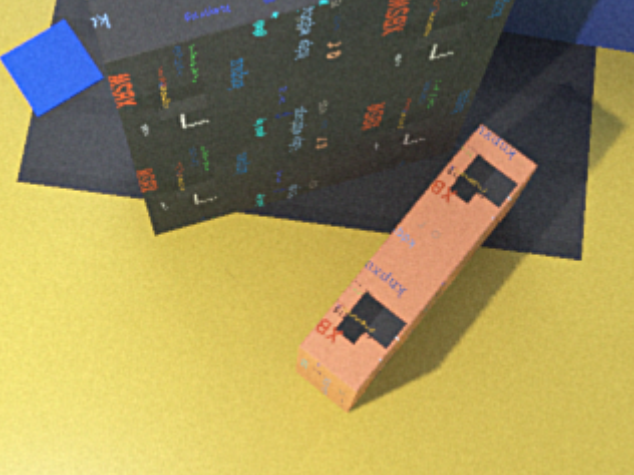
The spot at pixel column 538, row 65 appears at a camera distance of 875 mm.
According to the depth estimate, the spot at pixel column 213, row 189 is 777 mm from the camera.
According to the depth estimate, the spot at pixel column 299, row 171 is 796 mm from the camera.
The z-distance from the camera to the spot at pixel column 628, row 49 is 876 mm.
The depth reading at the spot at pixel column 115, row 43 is 563 mm.
